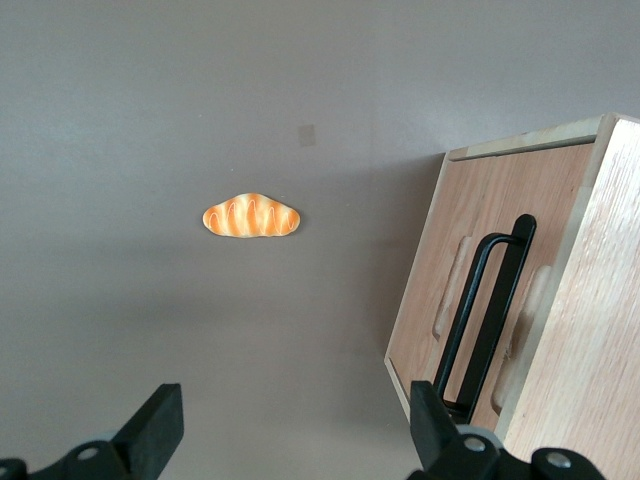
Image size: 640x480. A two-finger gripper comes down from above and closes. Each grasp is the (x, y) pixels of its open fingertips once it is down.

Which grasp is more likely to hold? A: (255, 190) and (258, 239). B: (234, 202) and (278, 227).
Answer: A

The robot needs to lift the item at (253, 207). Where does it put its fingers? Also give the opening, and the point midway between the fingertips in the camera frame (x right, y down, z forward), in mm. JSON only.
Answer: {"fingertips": [[251, 187], [254, 242]], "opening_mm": 81, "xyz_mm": [-102, -44, 567]}

